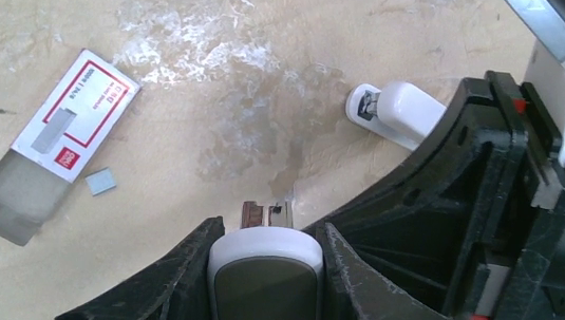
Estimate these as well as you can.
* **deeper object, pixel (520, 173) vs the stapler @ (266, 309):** pixel (520, 173)
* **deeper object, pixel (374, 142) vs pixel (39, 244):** pixel (374, 142)
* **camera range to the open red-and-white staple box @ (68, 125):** 25.4 centimeters
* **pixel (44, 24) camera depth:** 25.9 centimeters
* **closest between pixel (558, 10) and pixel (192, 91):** pixel (558, 10)
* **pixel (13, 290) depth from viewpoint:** 26.3 centimeters
